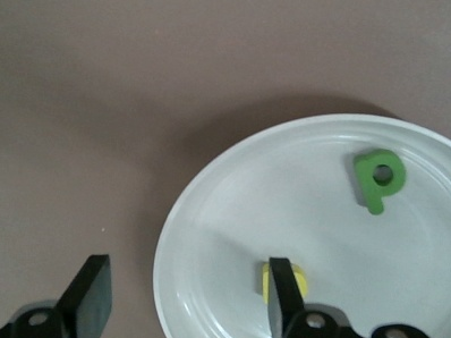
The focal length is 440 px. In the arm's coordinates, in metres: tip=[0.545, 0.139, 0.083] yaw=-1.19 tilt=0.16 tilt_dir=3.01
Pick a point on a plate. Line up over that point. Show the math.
Plate: pixel (440, 264)
Where the gripper would land: (209, 195)
Error right in the image ≈ 0.131 m
Error up in the image ≈ -0.045 m
Image right, in the arm's axes = (cos(yaw), sin(yaw)) = (cos(-1.19), sin(-1.19)) = (0.372, -0.928)
Image up, in the arm's axes = (-sin(yaw), cos(yaw)) = (0.928, 0.372)
Move = error right × image right + error up × image up = 0.131 × (0.372, -0.928) + (-0.045) × (0.928, 0.372) = (0.007, -0.138) m
Goal = tip + move = (0.545, 0.139) + (0.007, -0.138) = (0.552, 0.001) m
Length of the move = √(0.007² + (-0.138)²) = 0.138 m
Lined up before the move (within 0.02 m)? 0.138 ≥ 0.02, so no
